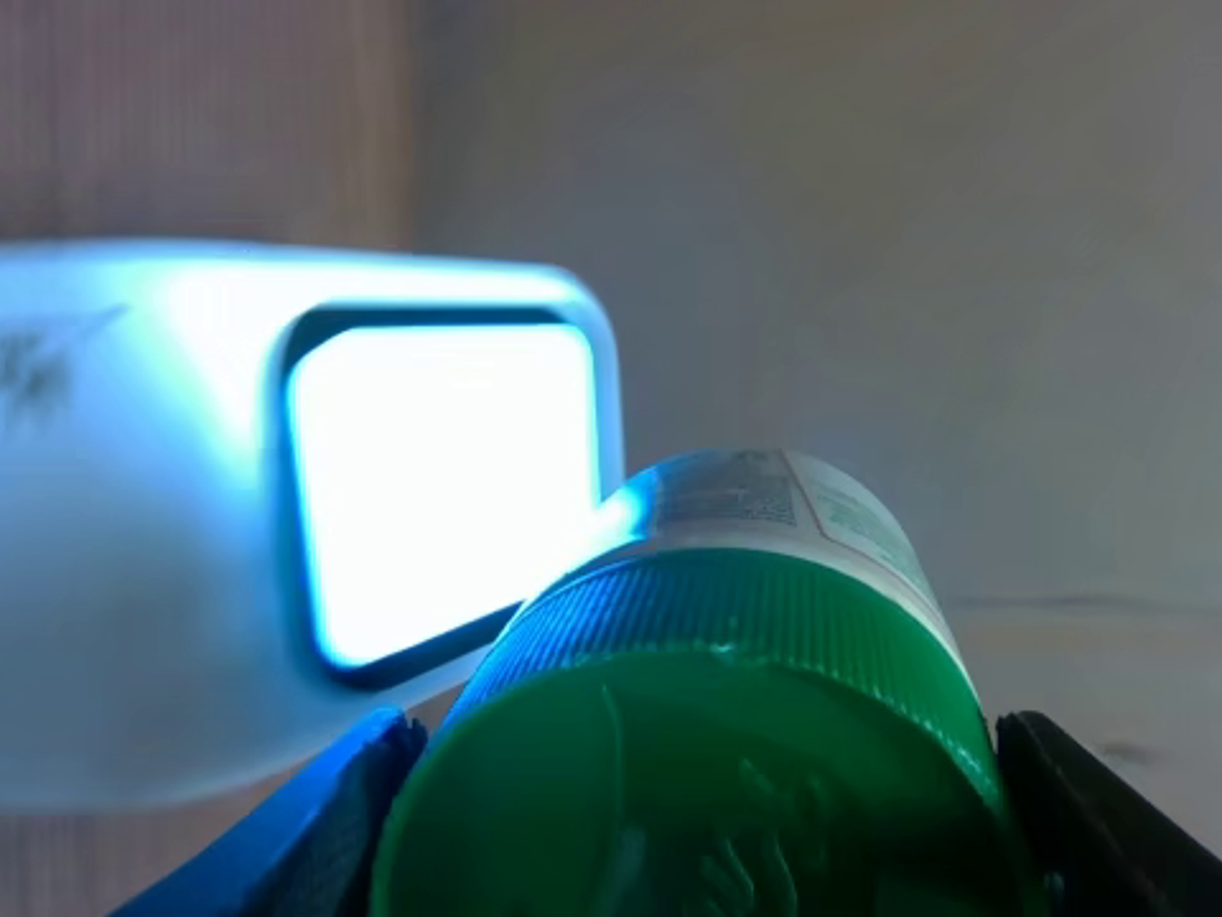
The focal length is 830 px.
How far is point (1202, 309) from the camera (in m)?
0.248
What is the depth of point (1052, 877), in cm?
7.3
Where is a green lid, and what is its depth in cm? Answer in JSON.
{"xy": [714, 750], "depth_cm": 6.9}
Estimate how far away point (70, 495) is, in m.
0.129
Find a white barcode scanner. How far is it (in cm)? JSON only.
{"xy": [271, 444], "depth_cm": 13.7}
